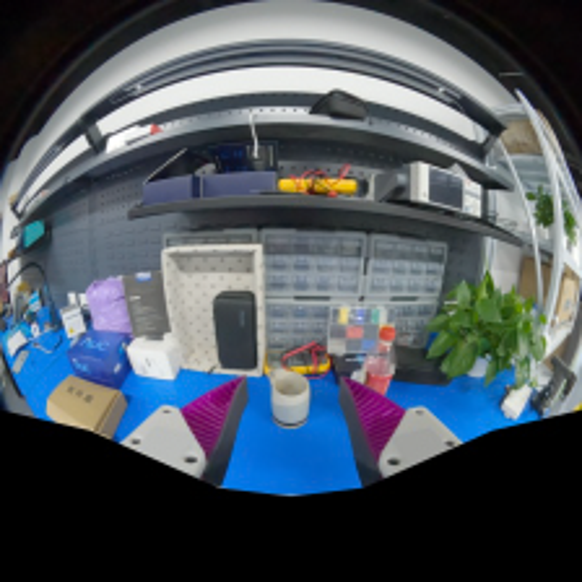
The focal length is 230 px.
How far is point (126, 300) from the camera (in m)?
0.525
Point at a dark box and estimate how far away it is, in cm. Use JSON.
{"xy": [237, 331], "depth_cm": 54.5}
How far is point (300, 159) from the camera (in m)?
0.645
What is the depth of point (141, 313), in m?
0.551
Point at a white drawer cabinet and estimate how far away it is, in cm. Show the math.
Position in the image: (313, 266)
Edges: (313, 232), (313, 297)
Apparent size = 297 - 232 = 65 px
Physical size ~ 17.4 cm
Depth = focal length * physical size / apparent size = 230 * 17.4 / 65 = 61.6 cm
